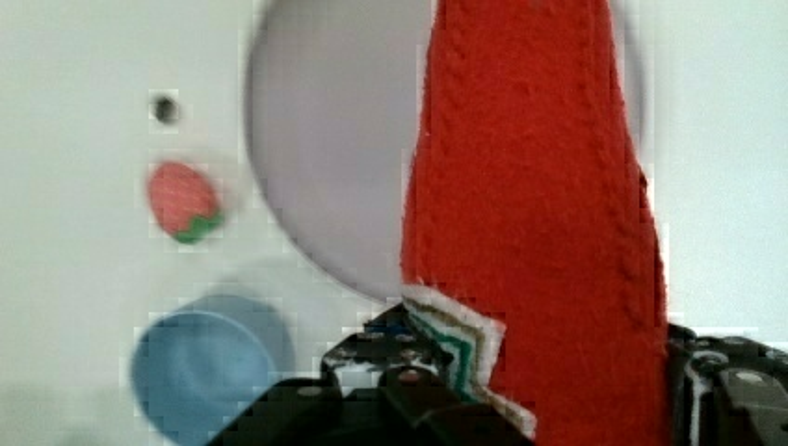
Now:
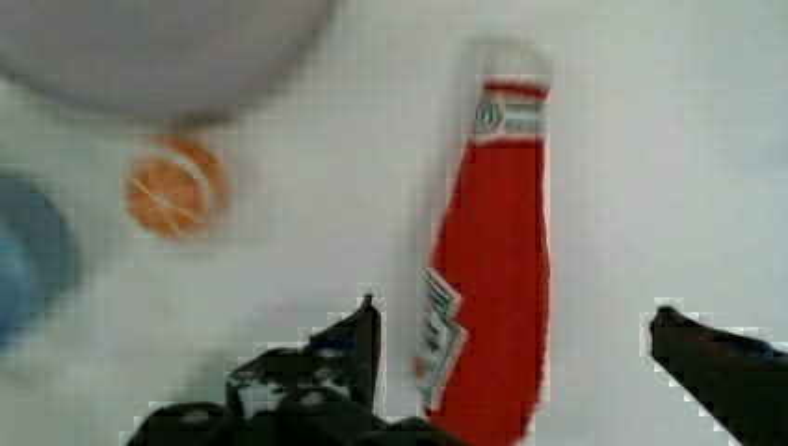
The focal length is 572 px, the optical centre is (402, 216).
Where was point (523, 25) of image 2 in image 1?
out of view
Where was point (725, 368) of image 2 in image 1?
on the gripper
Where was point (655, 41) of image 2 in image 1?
out of view
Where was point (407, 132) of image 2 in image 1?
out of view
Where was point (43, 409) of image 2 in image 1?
out of view
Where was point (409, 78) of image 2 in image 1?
out of view
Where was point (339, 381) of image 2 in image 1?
on the gripper
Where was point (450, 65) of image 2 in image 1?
out of view
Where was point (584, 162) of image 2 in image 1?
out of view
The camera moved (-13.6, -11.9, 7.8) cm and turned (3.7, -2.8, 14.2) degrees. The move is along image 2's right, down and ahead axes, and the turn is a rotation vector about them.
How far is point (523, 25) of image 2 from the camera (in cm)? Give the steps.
Same point in image 1: out of view, so can't triangulate
Estimated depth ≈ 31.3 cm
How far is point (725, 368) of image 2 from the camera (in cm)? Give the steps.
Same point in image 1: it moves with the camera, so can't triangulate
Estimated depth ≈ 13.2 cm
